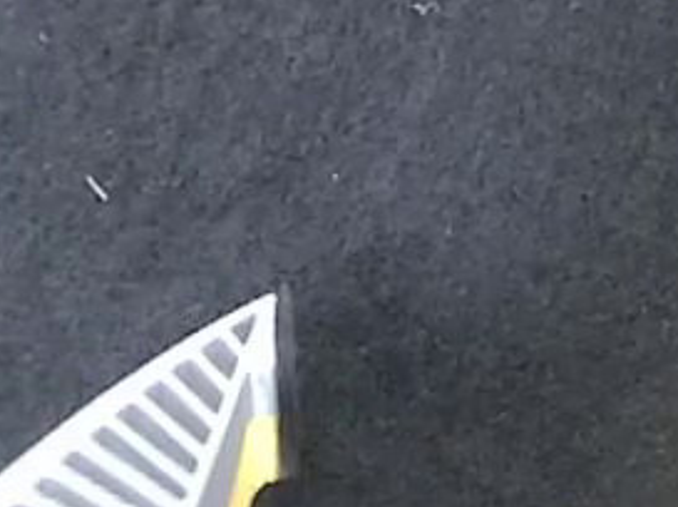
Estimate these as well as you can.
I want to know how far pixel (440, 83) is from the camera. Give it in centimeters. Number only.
14.0

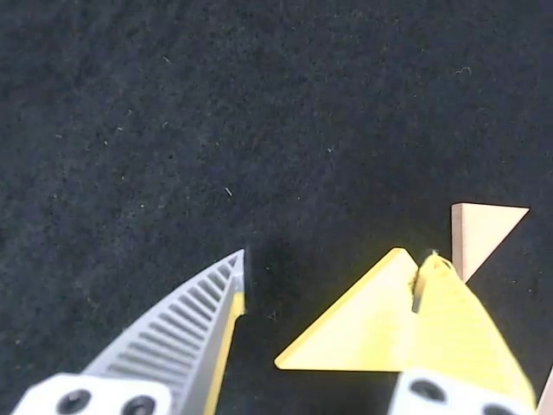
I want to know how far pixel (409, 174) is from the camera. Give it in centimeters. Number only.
17.0

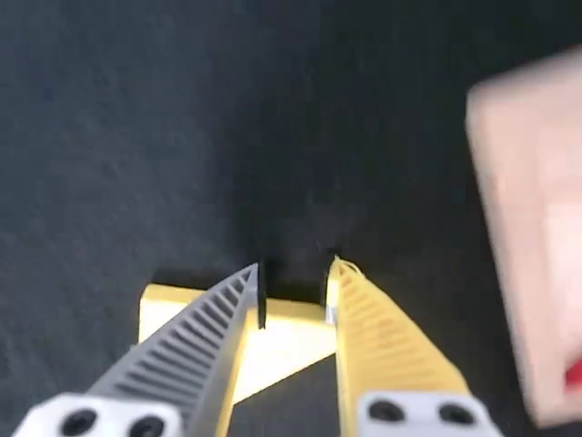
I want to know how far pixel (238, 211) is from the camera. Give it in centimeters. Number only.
10.2

